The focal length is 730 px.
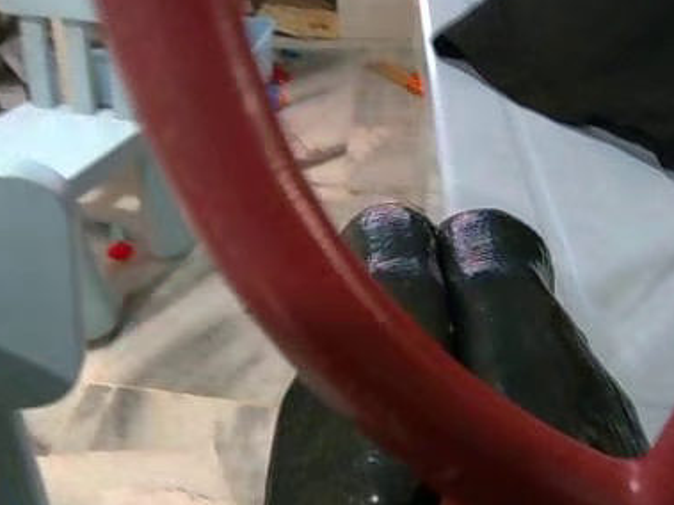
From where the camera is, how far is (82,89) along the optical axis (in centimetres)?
130.6

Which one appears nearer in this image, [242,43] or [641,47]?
[242,43]

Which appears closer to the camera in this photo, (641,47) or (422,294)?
(422,294)

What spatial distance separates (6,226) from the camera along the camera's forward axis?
1.540 feet

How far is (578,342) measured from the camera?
7.2 cm

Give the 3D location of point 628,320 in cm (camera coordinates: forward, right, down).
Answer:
(18.6, 7.7, 1.8)

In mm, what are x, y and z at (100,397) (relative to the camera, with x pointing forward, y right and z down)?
(1171, -372, 227)

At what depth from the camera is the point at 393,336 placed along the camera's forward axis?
0.203ft

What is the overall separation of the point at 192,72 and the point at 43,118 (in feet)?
4.496

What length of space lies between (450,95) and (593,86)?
62 millimetres

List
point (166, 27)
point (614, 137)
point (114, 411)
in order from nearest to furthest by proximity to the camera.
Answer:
point (166, 27)
point (614, 137)
point (114, 411)

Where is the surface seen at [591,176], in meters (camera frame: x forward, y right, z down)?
(0.247, 0.090, -0.027)

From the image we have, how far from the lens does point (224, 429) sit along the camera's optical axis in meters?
1.117

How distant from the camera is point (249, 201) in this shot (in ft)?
0.186

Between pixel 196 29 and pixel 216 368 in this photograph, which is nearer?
pixel 196 29

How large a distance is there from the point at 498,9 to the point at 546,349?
32.9 centimetres

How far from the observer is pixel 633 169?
0.823 feet

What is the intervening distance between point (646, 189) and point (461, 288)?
0.620 feet

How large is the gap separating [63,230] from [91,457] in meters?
0.700

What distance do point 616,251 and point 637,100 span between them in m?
0.099

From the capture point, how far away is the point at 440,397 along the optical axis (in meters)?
0.063

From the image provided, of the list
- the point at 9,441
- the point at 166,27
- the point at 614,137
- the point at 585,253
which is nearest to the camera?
the point at 166,27

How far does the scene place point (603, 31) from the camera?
332 mm
